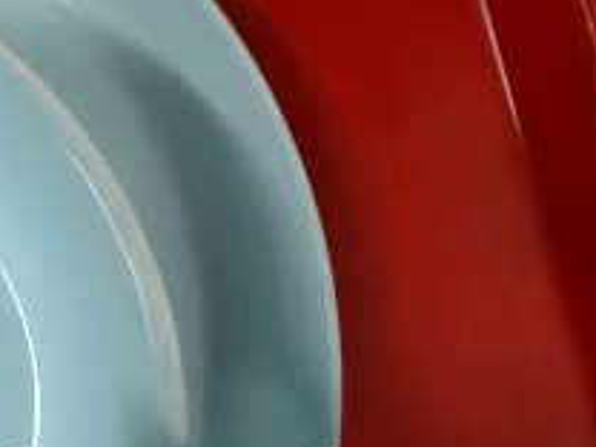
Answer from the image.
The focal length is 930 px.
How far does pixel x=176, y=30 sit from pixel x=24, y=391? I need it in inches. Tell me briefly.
The vector from pixel x=24, y=391 to pixel x=176, y=30 has a length of 2.5 in.
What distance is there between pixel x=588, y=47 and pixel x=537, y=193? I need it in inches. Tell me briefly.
Pixel x=588, y=47 and pixel x=537, y=193 sit about 1.1 in from each other.
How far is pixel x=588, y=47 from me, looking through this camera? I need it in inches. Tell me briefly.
Pixel x=588, y=47 appears at a camera distance of 6.6 in.
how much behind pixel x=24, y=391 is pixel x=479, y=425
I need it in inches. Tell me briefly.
From the camera, pixel x=479, y=425 is more distant than pixel x=24, y=391 by 0.9 in.
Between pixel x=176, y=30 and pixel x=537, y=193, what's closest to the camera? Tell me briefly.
Between pixel x=537, y=193 and pixel x=176, y=30, the nearer to the camera turns out to be pixel x=176, y=30.
